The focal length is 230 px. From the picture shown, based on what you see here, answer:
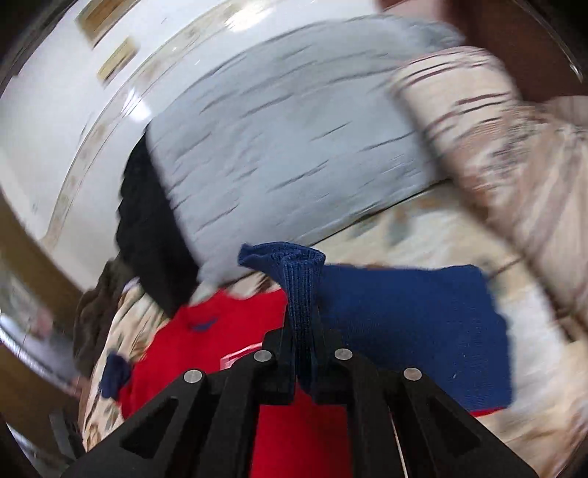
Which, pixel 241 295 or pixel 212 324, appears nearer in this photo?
pixel 212 324

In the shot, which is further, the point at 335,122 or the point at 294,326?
the point at 335,122

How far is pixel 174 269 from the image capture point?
37.2 cm

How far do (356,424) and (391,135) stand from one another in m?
0.319

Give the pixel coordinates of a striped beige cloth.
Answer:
[488, 146]

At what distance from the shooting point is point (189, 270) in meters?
0.402

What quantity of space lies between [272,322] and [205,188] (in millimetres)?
221

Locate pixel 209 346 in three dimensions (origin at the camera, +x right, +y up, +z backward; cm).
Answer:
(-12.7, -13.6, -28.4)

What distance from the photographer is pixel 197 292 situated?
0.434 metres

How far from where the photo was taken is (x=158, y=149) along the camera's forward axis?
312mm

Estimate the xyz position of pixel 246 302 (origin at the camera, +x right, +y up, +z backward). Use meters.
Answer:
(-0.074, -0.074, -0.314)

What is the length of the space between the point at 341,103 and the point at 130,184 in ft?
2.018

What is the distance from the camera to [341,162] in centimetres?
28.3

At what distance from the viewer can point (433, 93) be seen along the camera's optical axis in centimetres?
20.1

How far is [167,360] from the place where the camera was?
29.5 cm

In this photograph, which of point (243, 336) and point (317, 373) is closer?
point (317, 373)

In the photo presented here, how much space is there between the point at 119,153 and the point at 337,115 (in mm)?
750

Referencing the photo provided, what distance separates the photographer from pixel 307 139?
0.286m
